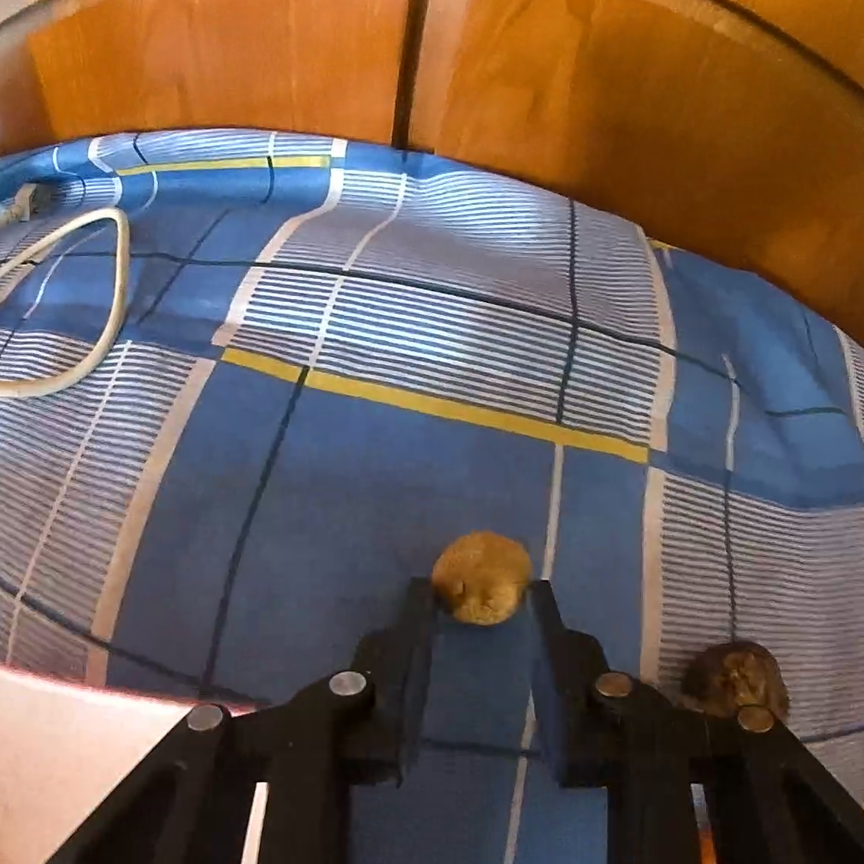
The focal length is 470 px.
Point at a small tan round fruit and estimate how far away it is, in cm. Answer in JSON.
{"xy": [481, 575], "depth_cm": 11.7}
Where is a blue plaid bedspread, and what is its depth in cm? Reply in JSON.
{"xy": [366, 472], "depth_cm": 14.9}
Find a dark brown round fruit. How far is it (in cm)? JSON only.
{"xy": [737, 675], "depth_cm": 12.3}
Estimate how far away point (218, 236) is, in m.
0.178
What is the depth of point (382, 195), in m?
0.218
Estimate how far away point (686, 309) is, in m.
0.197
